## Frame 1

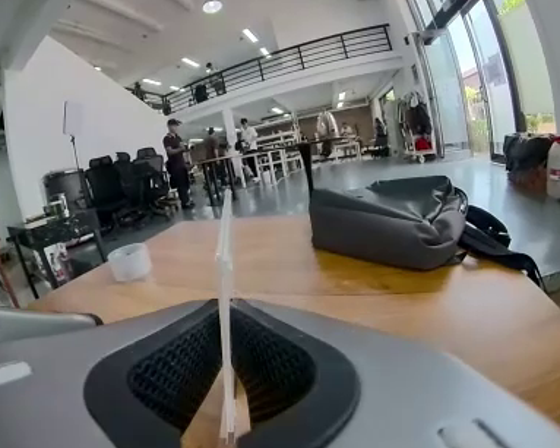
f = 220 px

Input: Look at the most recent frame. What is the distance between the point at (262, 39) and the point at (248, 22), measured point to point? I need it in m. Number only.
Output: 0.56
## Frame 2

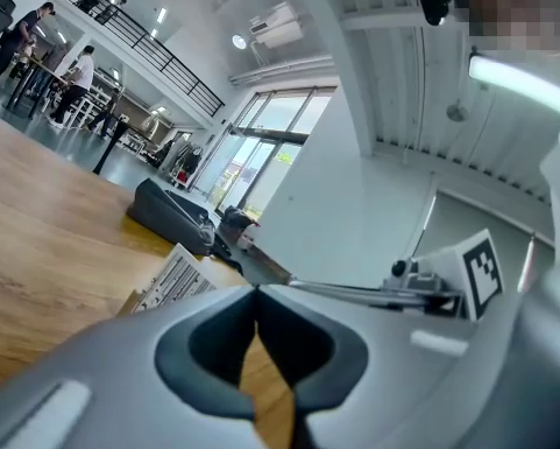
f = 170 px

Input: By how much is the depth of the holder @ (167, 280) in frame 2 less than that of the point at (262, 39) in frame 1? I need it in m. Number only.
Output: 4.30
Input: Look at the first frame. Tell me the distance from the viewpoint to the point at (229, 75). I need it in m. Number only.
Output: 5.09
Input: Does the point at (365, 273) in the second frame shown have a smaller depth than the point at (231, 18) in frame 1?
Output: yep
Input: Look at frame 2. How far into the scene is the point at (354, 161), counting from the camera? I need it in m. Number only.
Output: 2.64
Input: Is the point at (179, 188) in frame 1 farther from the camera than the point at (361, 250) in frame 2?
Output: yep
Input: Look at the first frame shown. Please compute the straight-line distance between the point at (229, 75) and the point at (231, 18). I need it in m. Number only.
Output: 1.52
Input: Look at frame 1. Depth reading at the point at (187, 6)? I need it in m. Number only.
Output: 3.36
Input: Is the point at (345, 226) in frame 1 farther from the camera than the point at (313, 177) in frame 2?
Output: nope
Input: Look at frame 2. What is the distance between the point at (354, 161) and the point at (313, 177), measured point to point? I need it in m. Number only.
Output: 0.71
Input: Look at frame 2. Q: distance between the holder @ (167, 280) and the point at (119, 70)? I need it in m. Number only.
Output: 6.42
